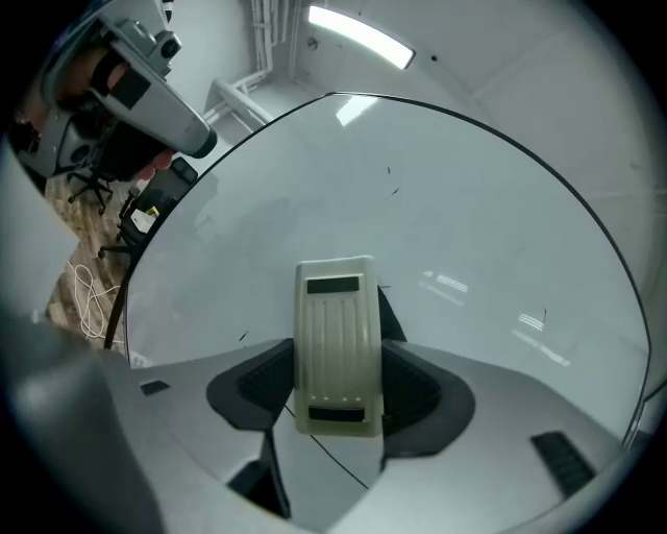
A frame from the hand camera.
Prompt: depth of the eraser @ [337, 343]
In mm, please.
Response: 84 mm.

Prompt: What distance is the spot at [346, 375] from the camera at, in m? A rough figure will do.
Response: About 0.08 m.

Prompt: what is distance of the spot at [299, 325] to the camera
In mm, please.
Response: 93 mm or so.

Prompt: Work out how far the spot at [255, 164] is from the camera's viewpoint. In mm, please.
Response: It's about 249 mm away.

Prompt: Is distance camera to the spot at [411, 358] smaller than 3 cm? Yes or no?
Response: no

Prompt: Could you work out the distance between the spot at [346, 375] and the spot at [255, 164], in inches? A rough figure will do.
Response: That's roughly 14 in.

